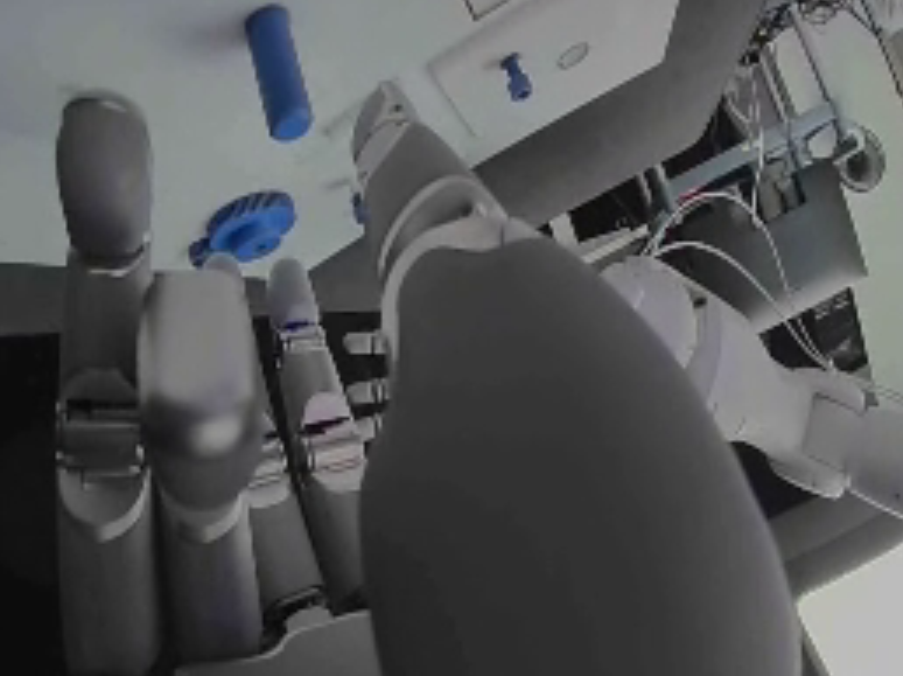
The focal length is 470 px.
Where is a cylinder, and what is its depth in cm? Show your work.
Position in the image: (278, 71)
Edge pixels: (262, 8), (295, 137)
Apparent span = √((295 − 262)² + (137 − 8)²) = 133 px
Actual span ≈ 4.1 cm
Depth = focal length × actual span ÷ apparent span = 470 × 4.1 ÷ 133 = 14.5 cm
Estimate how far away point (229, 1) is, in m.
0.139
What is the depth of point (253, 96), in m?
0.191
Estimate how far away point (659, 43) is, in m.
0.305
